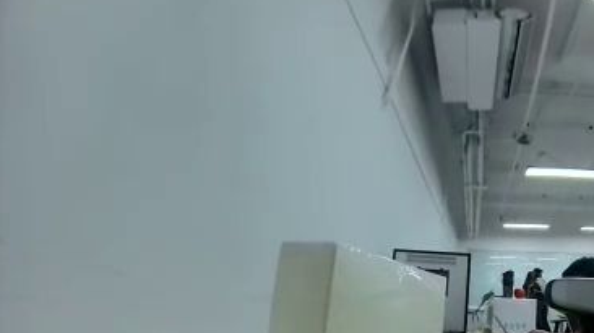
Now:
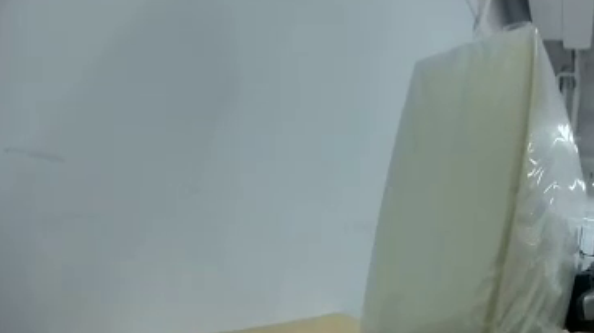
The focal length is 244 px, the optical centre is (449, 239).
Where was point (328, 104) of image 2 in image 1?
[236, 184]
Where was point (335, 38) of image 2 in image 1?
[244, 118]
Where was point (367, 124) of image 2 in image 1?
[274, 199]
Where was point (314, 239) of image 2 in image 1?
[225, 314]
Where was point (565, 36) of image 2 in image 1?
[470, 99]
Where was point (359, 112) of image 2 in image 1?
[266, 189]
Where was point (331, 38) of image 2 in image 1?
[241, 119]
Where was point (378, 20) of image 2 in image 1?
[288, 97]
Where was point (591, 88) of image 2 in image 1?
[494, 143]
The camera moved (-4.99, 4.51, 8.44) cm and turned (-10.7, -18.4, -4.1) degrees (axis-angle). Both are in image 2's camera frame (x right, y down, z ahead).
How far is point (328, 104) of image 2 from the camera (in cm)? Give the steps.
Same point in image 1: (236, 184)
Lens distortion: too large to triangulate
Depth ≈ 47.4 cm
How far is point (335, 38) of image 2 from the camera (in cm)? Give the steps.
Same point in image 1: (244, 118)
Lens distortion: too large to triangulate
Depth ≈ 43.0 cm
